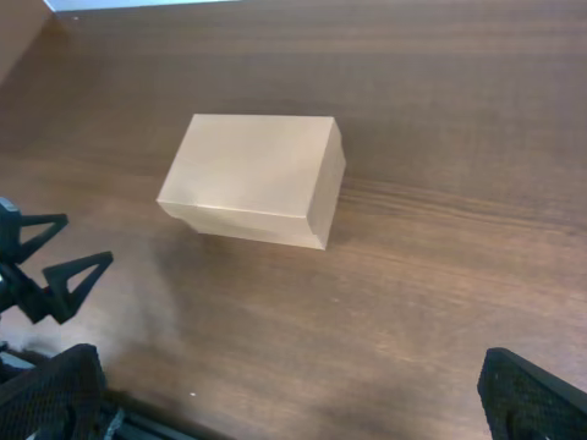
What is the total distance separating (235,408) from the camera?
1.478ft

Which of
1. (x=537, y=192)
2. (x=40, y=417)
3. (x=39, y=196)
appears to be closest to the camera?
(x=40, y=417)

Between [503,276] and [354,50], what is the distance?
0.422 metres

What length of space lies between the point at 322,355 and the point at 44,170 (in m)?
0.621

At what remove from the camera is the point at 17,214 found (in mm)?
387

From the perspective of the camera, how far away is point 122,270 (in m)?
0.580

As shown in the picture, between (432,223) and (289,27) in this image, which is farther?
(289,27)

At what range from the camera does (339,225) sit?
517 millimetres

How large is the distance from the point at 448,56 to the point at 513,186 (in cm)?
23.5

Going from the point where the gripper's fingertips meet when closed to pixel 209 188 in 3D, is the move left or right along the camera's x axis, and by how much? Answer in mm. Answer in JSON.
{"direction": "left", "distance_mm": 98}

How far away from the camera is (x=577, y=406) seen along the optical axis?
6.5 centimetres

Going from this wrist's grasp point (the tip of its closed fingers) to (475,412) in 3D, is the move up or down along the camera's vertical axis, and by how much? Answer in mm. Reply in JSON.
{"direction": "down", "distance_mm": 154}

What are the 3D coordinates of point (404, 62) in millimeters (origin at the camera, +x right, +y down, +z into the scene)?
(170, -242, 607)

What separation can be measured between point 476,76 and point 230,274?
0.442 m

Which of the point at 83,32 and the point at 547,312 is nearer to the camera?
the point at 547,312

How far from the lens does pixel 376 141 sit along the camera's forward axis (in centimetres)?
55.8

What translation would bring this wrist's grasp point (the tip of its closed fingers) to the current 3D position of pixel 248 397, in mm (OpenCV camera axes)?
(-50, 168, 357)

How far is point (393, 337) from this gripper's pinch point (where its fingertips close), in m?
0.372

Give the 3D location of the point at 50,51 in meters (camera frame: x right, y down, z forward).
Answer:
(-0.568, -0.394, 0.917)

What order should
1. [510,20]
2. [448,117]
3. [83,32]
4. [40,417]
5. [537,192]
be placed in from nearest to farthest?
[40,417] < [537,192] < [448,117] < [510,20] < [83,32]

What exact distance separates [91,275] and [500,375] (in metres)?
0.450

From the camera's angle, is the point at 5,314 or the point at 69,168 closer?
the point at 5,314

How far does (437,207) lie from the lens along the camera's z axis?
490 millimetres

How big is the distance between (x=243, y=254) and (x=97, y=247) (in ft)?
0.822

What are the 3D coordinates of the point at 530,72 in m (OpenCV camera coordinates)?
(0.324, -0.202, 0.539)

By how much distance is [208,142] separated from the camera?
1.647ft

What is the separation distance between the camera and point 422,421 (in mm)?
396
